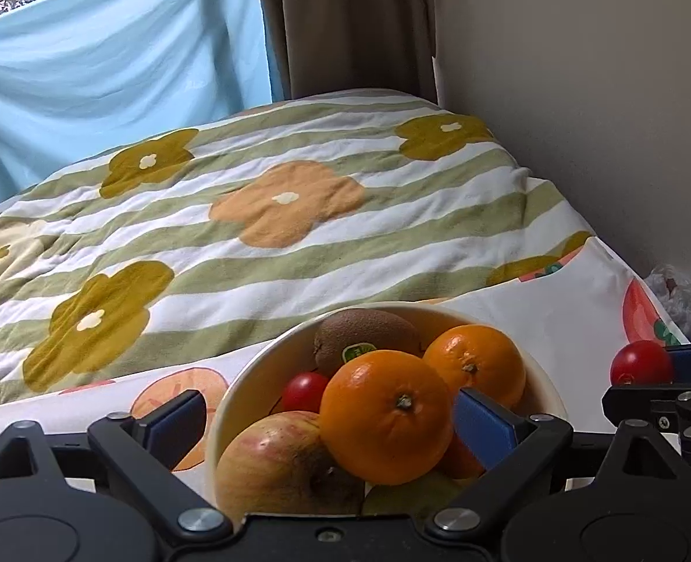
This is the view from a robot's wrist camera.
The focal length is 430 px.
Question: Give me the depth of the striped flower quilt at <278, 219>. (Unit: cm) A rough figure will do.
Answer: 75 cm

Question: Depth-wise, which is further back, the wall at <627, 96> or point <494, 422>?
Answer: the wall at <627, 96>

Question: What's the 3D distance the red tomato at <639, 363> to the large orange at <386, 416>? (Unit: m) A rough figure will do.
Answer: 0.11 m

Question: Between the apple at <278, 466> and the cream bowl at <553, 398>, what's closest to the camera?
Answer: the apple

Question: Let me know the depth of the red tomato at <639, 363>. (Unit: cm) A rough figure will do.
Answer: 15 cm

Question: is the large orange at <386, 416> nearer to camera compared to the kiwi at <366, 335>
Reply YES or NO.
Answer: YES

